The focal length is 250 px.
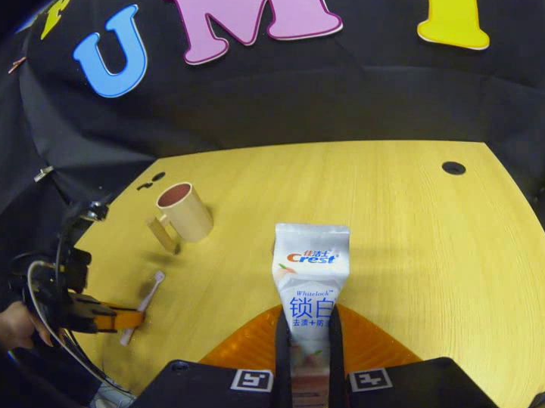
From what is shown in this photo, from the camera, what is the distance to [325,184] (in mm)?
508

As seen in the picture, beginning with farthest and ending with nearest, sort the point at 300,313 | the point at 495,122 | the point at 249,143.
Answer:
the point at 249,143, the point at 495,122, the point at 300,313

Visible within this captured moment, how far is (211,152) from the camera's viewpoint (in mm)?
815

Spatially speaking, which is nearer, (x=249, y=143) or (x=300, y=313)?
(x=300, y=313)

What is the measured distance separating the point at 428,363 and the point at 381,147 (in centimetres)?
59.8

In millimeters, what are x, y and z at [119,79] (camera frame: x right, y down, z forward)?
(-468, -410, 524)

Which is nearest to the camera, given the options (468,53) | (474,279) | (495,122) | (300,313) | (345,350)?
(345,350)

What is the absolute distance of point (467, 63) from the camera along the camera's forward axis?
30.3cm

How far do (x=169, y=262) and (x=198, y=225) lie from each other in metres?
0.105

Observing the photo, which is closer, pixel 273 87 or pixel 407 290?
pixel 407 290

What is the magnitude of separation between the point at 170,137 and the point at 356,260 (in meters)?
0.710

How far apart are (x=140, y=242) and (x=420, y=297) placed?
1.884 ft

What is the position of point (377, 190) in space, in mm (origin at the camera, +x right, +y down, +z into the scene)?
(205, -30, 447)

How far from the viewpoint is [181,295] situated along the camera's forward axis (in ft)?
1.219

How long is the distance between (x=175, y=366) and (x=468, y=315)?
332 mm

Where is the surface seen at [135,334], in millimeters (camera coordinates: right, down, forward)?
(-249, 254, 316)

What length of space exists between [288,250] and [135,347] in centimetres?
38.9

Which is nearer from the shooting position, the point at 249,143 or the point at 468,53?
the point at 468,53

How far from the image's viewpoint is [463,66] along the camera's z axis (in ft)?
1.037

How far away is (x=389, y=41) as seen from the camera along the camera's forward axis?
0.346 meters

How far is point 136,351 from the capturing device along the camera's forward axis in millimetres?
286

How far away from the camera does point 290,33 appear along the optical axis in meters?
0.387

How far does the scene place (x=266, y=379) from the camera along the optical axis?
0.063m
